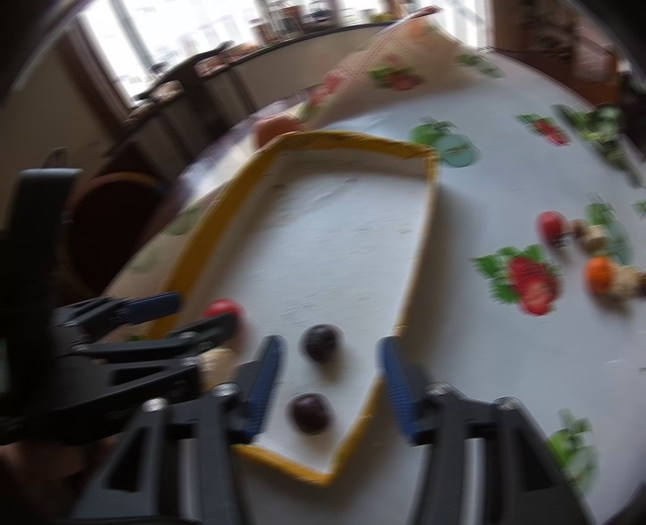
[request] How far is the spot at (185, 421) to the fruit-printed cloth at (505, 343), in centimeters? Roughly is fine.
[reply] A straight line from the spot at (185, 421) to the fruit-printed cloth at (505, 343) would be 20 centimetres long.
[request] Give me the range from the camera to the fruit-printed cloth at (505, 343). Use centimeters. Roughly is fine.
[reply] The fruit-printed cloth at (505, 343) appears at a camera distance of 15 centimetres.
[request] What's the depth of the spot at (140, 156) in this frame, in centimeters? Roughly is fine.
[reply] Measured from the camera, the spot at (140, 156) is 80 centimetres away.
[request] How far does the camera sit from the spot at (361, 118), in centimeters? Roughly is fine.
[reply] Looking through the camera, the spot at (361, 118) is about 32 centimetres away.
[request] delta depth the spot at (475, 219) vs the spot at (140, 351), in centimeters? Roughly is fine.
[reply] Subtracting the depth of the spot at (140, 351) from that of the spot at (475, 219) gives 12 centimetres.
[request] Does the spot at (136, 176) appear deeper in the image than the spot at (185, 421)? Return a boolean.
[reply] true
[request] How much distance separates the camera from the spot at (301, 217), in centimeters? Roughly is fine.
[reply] Relative to the camera, the spot at (301, 217) sits at a depth of 25 centimetres.
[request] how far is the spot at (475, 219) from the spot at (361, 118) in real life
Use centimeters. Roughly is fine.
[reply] Measured point to point, the spot at (361, 118) and the spot at (475, 219) are 23 centimetres apart.
